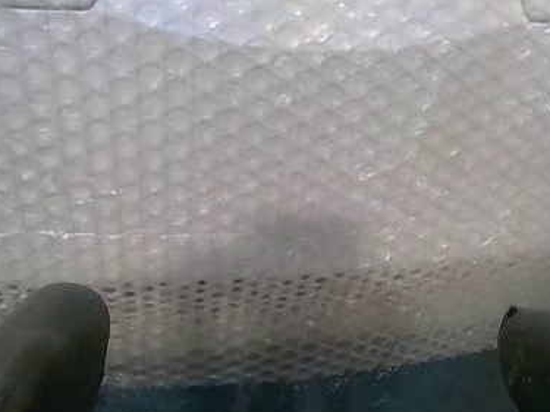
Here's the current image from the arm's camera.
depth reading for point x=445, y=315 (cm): 28
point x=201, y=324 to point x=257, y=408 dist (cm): 7
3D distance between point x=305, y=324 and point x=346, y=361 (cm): 4
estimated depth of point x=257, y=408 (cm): 30
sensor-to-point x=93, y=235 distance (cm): 22
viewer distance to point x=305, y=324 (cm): 26
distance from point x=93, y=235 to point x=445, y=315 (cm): 16
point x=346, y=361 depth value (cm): 29
